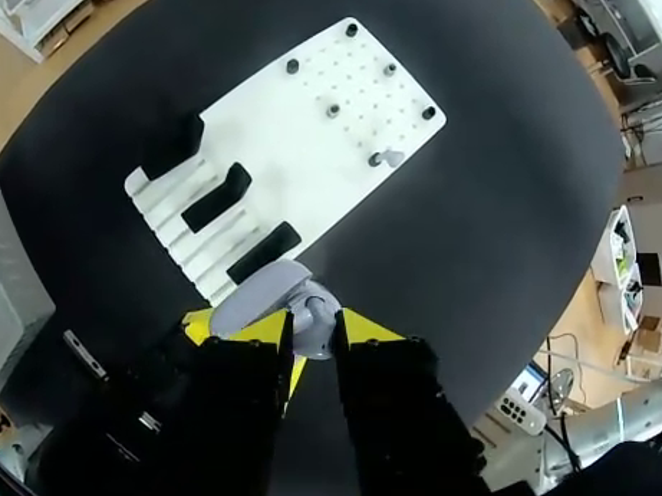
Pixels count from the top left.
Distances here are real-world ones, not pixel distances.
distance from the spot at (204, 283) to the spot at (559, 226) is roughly 17 inches
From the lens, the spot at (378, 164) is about 10 inches away.
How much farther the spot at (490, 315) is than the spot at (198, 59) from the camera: 3 inches.
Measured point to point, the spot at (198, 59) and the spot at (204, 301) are 9 inches apart.
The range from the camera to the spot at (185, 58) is 9 inches.
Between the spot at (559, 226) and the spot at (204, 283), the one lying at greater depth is the spot at (559, 226).
